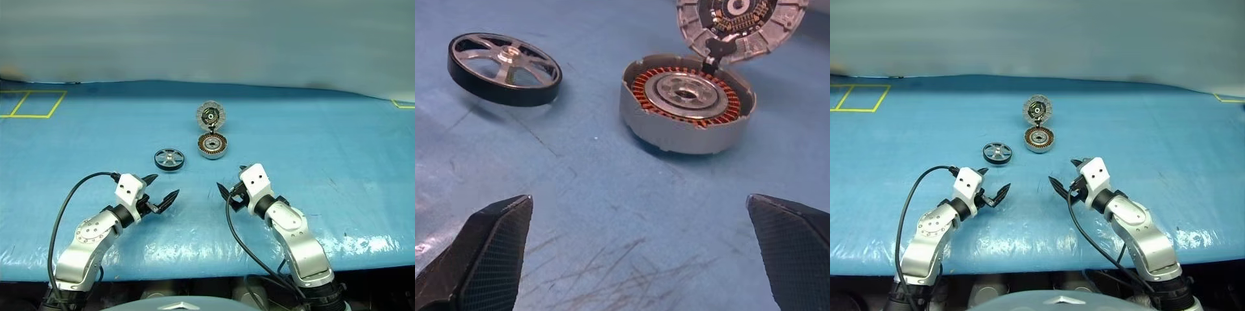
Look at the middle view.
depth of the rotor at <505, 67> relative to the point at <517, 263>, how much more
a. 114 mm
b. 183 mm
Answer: b. 183 mm
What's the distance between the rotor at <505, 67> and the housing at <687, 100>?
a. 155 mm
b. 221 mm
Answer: a. 155 mm
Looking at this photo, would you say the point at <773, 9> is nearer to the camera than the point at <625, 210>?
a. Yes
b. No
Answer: b. No
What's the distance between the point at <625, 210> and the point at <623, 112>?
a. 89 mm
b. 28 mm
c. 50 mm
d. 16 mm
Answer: a. 89 mm
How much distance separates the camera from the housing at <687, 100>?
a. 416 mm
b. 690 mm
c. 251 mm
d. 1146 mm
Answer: c. 251 mm
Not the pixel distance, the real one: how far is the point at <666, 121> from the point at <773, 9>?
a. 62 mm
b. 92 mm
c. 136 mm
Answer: c. 136 mm
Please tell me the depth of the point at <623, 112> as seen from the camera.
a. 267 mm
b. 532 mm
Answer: a. 267 mm
